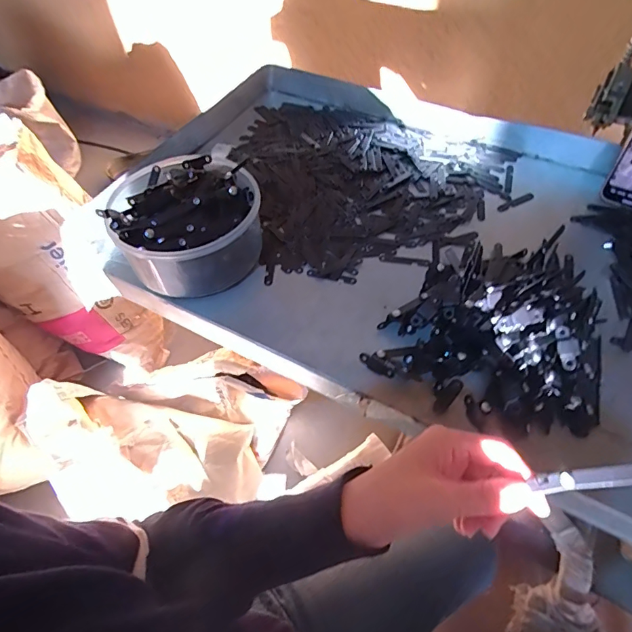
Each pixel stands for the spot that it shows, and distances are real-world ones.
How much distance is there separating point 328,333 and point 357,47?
126.1 centimetres

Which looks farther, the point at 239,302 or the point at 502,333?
the point at 239,302

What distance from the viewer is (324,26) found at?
4.497ft

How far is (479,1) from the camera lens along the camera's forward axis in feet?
3.736

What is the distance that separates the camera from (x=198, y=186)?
43.6 cm

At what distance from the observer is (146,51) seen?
201.2 cm

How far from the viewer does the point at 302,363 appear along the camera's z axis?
0.401 meters

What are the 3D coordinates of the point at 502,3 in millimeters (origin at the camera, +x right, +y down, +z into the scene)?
(469, -784, 1116)

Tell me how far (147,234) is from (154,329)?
1018 millimetres

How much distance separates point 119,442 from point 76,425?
0.095m

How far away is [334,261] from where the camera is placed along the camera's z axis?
46.8 cm

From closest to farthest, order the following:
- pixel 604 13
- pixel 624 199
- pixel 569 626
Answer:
pixel 624 199 < pixel 569 626 < pixel 604 13

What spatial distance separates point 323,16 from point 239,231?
1262mm

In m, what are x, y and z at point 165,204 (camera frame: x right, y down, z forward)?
(-0.147, -0.109, 0.433)

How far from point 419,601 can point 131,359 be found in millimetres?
1106

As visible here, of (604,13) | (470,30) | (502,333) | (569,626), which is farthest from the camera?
(470,30)

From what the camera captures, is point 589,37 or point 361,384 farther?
point 589,37

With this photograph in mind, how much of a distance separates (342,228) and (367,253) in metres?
0.046

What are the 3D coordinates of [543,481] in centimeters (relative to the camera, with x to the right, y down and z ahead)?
(13.0, 9.5, 25.5)

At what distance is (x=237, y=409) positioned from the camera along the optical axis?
1.083 meters

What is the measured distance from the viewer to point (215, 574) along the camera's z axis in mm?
273

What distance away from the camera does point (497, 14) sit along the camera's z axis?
1.136 meters

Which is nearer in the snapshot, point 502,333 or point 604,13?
point 502,333
